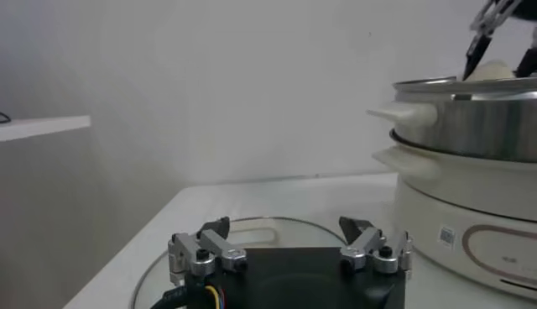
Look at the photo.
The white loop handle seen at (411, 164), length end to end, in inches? Approx. 3.3in.
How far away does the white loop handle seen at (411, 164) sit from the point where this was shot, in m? Approx. 0.316m.
